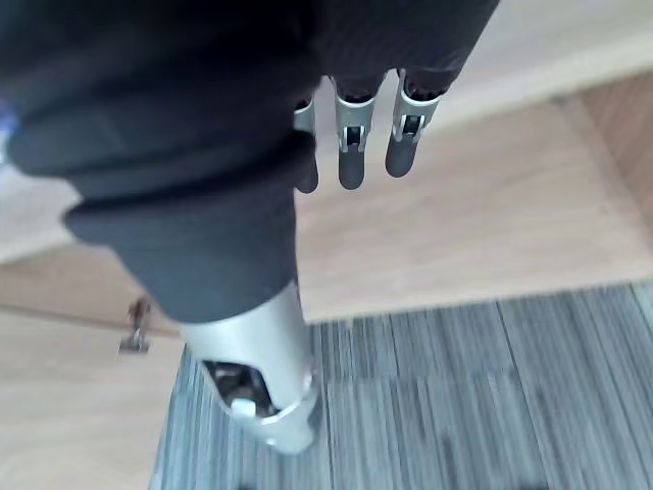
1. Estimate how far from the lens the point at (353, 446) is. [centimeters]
51.2
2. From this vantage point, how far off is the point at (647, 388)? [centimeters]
40.1
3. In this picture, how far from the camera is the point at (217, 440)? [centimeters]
61.0
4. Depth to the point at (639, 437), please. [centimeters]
38.6
